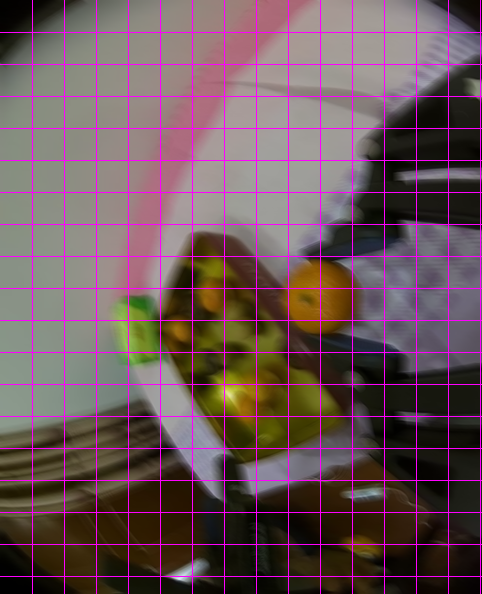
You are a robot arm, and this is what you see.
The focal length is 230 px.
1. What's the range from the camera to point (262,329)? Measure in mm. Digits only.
253
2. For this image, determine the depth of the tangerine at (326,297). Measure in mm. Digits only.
97
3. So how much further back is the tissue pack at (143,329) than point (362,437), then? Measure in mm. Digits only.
216
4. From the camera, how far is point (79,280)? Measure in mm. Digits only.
457
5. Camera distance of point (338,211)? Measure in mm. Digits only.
184
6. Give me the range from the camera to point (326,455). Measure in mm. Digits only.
208
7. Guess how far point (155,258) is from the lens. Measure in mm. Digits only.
402
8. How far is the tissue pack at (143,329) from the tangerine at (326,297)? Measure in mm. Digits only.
389
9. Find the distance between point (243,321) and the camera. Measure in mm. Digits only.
247
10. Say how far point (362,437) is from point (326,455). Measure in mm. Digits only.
54
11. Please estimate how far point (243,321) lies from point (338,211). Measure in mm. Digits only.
148
